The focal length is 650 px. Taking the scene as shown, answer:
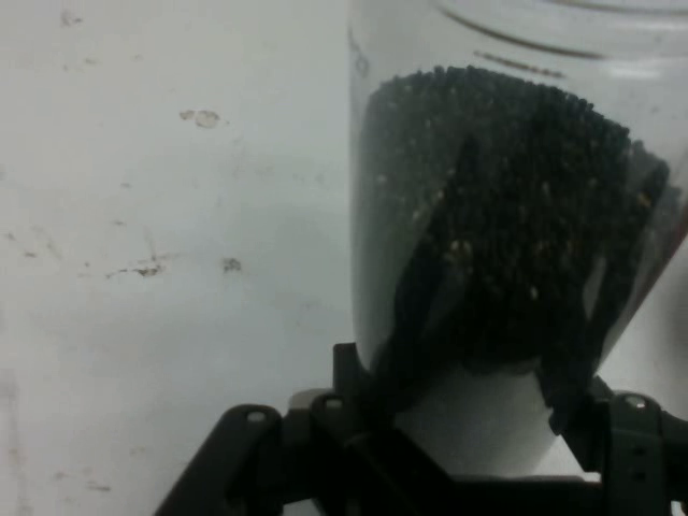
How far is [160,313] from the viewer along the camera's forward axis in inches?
10.57

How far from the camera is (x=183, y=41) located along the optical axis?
375mm

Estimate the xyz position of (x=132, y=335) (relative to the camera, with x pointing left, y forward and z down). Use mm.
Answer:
(85, 262, 32)

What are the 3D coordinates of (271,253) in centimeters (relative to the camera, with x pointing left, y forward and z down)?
(3.2, 28.5, -0.2)

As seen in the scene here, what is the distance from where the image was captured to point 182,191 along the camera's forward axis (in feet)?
1.01

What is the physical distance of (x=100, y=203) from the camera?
0.30 meters

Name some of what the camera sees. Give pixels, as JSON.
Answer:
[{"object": "jar", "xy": [505, 205]}]

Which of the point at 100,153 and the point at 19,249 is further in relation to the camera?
the point at 100,153

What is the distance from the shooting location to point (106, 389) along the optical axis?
0.816 feet

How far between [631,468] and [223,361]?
6.91 inches

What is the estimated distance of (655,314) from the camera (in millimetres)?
264

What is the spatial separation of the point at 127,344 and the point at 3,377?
4.7 centimetres

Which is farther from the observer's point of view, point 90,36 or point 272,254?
point 90,36

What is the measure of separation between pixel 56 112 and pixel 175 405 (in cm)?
18.4

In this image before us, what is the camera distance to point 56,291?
0.903 feet

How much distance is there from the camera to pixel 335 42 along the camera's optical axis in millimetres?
373

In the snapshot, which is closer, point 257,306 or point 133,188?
point 257,306

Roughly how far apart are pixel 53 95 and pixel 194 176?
0.334ft
